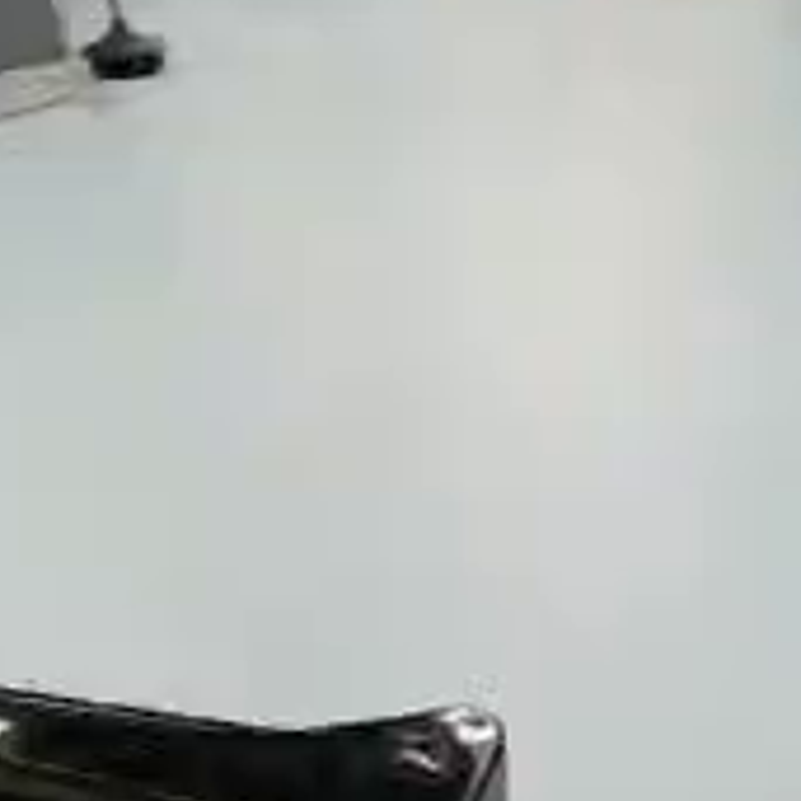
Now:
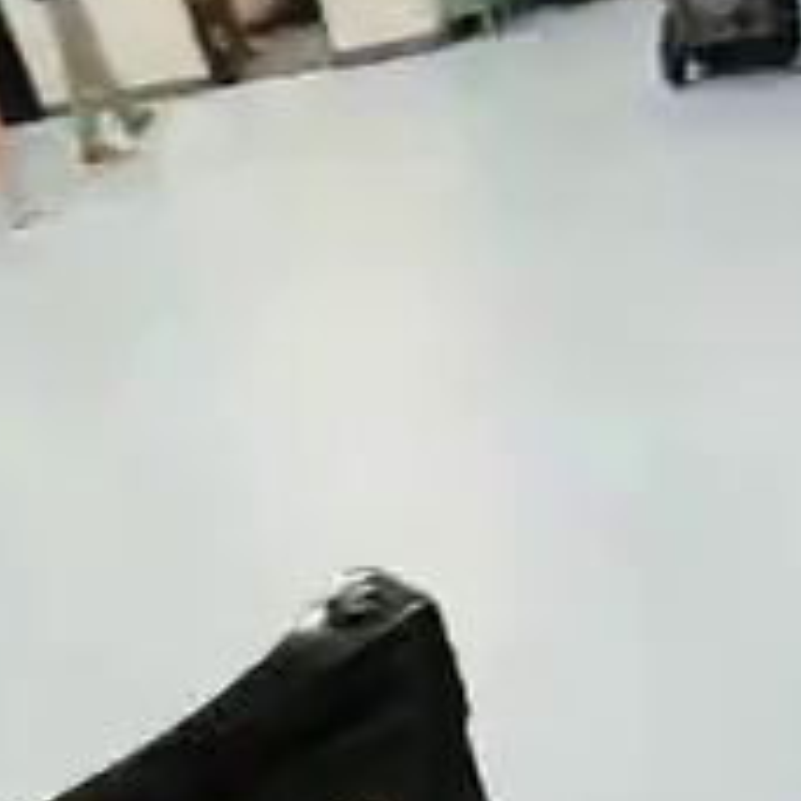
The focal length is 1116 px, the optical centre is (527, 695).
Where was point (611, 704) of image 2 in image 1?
[686, 565]
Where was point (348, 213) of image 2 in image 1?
[626, 75]
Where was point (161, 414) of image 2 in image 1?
[389, 208]
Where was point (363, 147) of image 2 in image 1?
[664, 17]
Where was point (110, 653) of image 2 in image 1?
[275, 395]
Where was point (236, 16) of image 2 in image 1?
out of view
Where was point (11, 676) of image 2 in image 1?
[187, 388]
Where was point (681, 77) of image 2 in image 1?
out of view
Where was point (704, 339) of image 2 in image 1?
out of view
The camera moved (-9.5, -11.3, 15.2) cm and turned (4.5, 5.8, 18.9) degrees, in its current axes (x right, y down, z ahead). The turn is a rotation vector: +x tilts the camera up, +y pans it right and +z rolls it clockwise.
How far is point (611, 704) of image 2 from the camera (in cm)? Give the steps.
In image 1: (686, 565)
Lens distortion: small
Without the rotation = (686, 565) rotated by (-4.5, -5.8, -18.9) degrees = (538, 627)
Parallax in y = 627 - 704 = -77 px
Pixels from centre = 627 - 695 = -68 px
Depth = (focal length * move down - pixels from centre * move ahead) / parallax = (1116 * (-11.3) - (-68) * 15.2) / (-77) = (-12610.8 - (-1033.6)) / (-77) = -11577.2 / (-77) = 150.4 cm
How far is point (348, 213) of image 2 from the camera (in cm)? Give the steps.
In image 1: (626, 75)
Lens distortion: small
Without the rotation = (626, 75) rotated by (-4.5, -5.8, -18.9) degrees = (328, 200)
Parallax in x = 328 - 348 = -20 px
Pixels from centre = 328 - 527 = -199 px
Depth = (focal length * move right - pixels from centre * move ahead) / parallax = (1116 * (-9.5) - (-199) * 15.2) / (-20) = (-10602 - (-3024.8)) / (-20) = -7577.2 / (-20) = 378.9 cm
